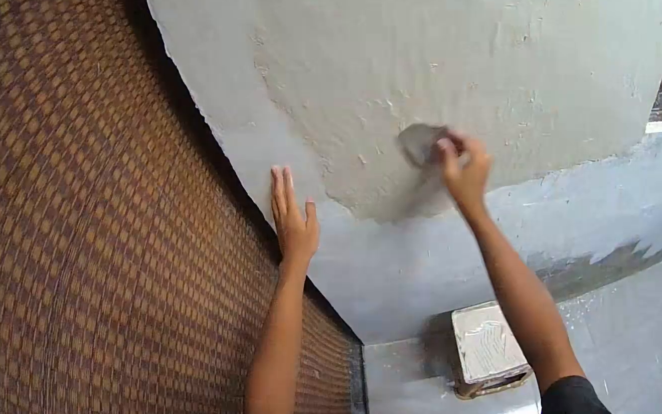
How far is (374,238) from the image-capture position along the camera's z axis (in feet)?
2.448

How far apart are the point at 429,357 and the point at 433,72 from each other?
1.340m

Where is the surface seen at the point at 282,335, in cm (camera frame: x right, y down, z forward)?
(-7.7, 18.8, 42.3)

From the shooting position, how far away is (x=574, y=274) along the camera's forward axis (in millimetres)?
1003

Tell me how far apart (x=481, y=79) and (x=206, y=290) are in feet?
2.105

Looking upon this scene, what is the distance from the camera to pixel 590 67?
13.72 inches

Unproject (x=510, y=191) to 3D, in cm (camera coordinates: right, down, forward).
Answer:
(39.8, -3.1, 60.5)

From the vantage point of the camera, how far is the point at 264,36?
0.373 m

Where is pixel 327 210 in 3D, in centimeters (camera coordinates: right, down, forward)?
(-0.8, 0.7, 65.9)

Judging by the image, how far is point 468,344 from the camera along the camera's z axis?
94.1cm

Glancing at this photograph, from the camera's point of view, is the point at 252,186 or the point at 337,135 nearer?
the point at 337,135

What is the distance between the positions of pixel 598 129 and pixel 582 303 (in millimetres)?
1361

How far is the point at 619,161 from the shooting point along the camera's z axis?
50.5 cm

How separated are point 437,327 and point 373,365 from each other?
41.0 centimetres

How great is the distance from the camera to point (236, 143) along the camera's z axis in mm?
523

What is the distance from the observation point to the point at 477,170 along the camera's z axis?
0.441 metres

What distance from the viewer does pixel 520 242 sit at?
0.767 m

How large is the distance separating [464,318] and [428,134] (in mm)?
785

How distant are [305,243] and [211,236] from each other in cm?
26.0
